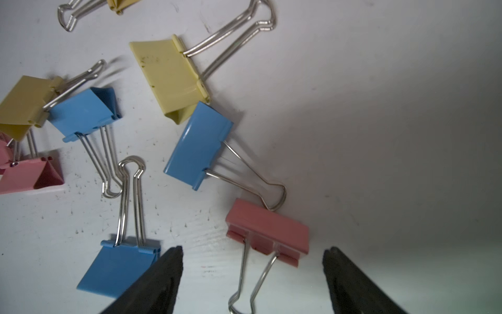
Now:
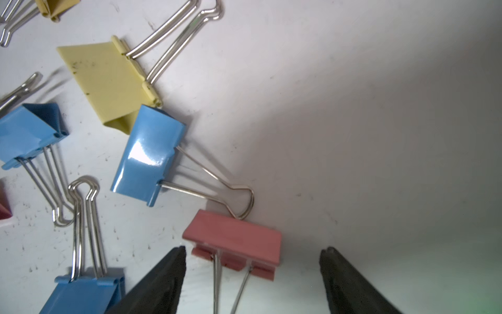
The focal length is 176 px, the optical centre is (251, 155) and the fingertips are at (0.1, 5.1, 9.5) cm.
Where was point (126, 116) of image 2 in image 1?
[181, 109]
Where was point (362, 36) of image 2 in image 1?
[403, 61]
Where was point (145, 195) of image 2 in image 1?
[191, 180]
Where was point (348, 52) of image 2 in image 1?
[388, 75]
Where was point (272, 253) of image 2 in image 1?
[300, 243]
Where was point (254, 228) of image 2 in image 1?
[283, 220]
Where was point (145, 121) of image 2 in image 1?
[200, 116]
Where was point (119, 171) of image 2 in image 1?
[171, 157]
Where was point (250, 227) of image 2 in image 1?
[280, 219]
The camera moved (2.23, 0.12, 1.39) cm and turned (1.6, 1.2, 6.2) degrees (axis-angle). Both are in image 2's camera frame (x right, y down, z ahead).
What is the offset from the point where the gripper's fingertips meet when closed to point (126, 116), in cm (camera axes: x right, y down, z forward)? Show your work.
Same point in image 1: (181, 109)
Lens distortion: small
With the camera's turn undone = (181, 109) rotated by (-1.6, -1.2, -6.2) degrees = (173, 122)
Parallax in x = 173 - 126 = 47 px
Pixels from centre = 173 - 251 = -78 px
Depth = (focal length * move right - pixels from centre * move ahead) / parallax = (176 * 2.23 - (-78) * 1.39) / 47 = (392.48 - (-108.42)) / 47 = 500.9 / 47 = 10.7 cm
Right of the camera ≈ -7.7 cm
Down from the camera ≈ -2.2 cm
Offset = (right, down, depth) - fingertips = (-7.7, -2.2, 10.7) - (0.1, 5.1, 9.5) = (-7.8, -7.3, 1.2) cm
Between the fingers? no
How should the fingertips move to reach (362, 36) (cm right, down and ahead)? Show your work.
Same point in image 1: (403, 61)
Lens distortion: small
With the camera's turn undone = (403, 61) rotated by (-1.6, -1.2, -6.2) degrees = (384, 54)
Parallax in x = 384 - 362 = 22 px
Pixels from centre = 384 - 251 = 133 px
Depth = (focal length * move right - pixels from centre * move ahead) / parallax = (176 * 2.23 - 133 * 1.39) / 22 = (392.48 - 184.87) / 22 = 207.61 / 22 = 9.4 cm
Right of the camera ≈ 5.9 cm
Down from the camera ≈ -5.9 cm
Offset = (right, down, depth) - fingertips = (5.9, -5.9, 9.4) - (0.1, 5.1, 9.5) = (5.8, -11.0, -0.1) cm
Between the fingers? no
